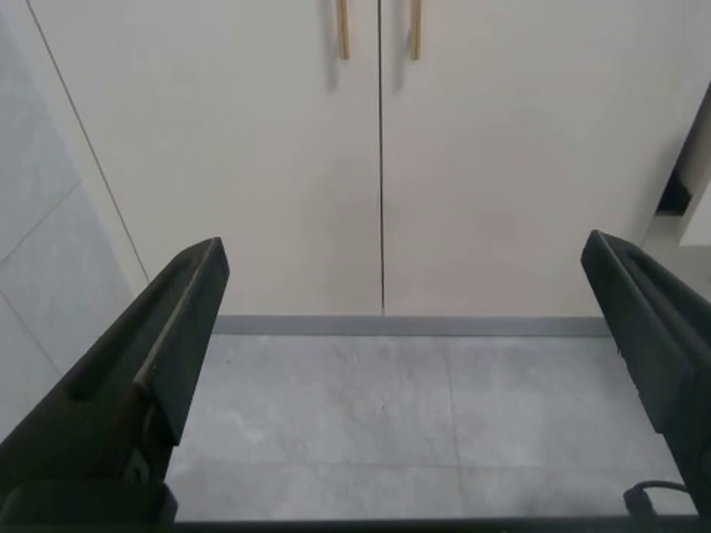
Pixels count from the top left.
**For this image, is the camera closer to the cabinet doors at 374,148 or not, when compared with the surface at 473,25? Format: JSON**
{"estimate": false}

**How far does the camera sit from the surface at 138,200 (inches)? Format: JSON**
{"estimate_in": 28.7}

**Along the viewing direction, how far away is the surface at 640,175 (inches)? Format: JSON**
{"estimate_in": 26.5}

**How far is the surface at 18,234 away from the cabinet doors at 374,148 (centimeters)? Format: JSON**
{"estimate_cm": 45.5}

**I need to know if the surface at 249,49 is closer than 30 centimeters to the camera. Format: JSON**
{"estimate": false}

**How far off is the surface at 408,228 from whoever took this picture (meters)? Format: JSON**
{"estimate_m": 0.753}

